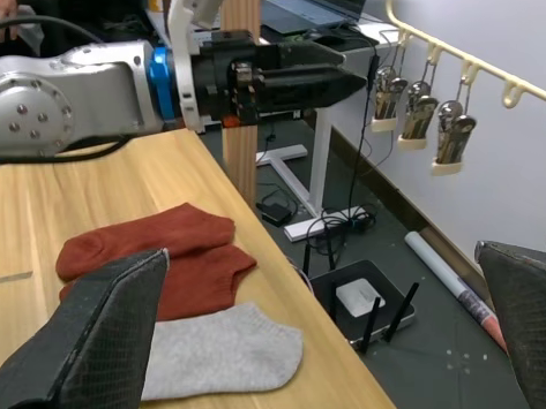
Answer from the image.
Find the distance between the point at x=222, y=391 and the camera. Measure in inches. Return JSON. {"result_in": 15.4}
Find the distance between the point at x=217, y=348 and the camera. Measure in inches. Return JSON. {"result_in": 16.5}
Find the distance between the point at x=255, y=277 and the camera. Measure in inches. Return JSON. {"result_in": 19.8}
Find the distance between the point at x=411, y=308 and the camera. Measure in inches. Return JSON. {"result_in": 47.5}
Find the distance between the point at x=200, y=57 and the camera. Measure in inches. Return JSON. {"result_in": 11.4}
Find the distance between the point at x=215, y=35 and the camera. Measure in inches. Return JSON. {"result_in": 12.0}
